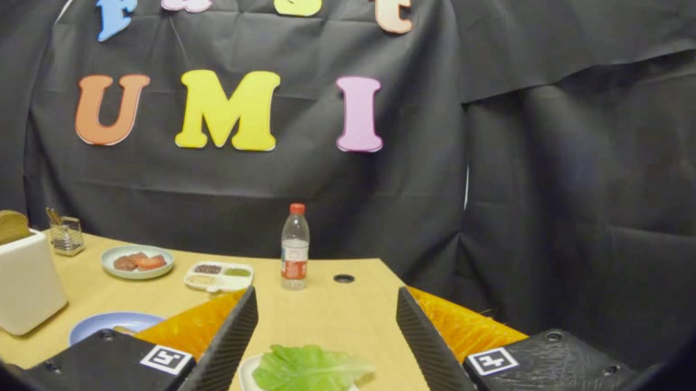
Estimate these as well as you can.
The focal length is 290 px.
Checking: how far is pixel (374, 21) from my camera right now (centimeters)? -> About 96.6 centimetres
Checking: how far is pixel (568, 54) from my camera right now (centimeters)? -> About 52.1 centimetres
Checking: how far is pixel (334, 171) from my camera right now (centimeters)? -> About 101.5 centimetres
Checking: how far is pixel (371, 26) from my camera right now (centimeters)? -> About 96.6 centimetres
